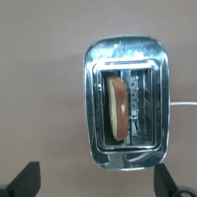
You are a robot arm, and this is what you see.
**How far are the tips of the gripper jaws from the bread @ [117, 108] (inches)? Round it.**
approx 6 in

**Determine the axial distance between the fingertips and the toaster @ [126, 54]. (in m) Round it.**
About 0.18 m along the axis.

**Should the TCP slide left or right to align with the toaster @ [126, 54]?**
The toaster @ [126, 54]? right.

